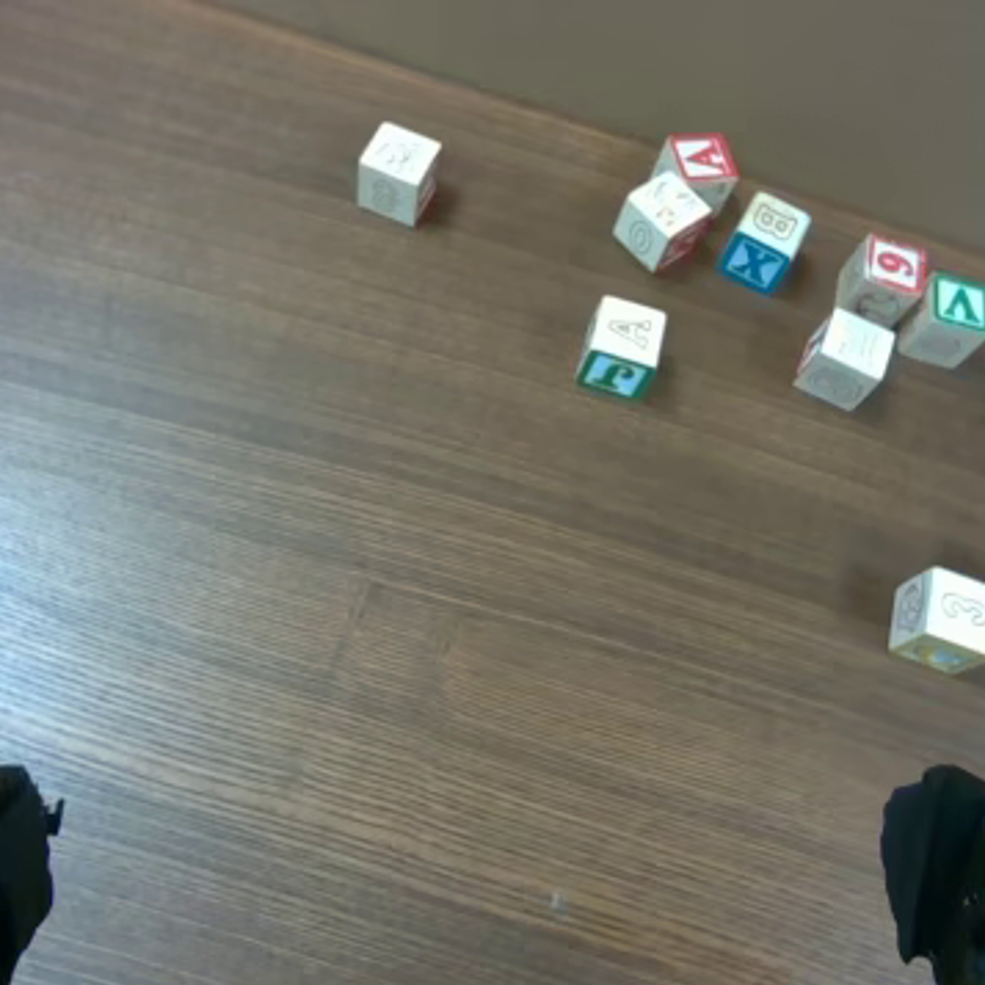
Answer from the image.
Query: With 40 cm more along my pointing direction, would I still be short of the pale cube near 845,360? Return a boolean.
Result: False
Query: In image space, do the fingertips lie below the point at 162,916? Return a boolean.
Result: False
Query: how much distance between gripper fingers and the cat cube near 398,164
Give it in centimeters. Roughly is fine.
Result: 37 cm
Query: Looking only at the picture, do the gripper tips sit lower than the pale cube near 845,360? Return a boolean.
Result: True
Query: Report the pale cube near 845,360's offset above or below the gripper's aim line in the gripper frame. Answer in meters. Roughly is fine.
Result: 0.05 m down
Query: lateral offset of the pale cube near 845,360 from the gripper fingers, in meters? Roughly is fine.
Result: 0.16 m right
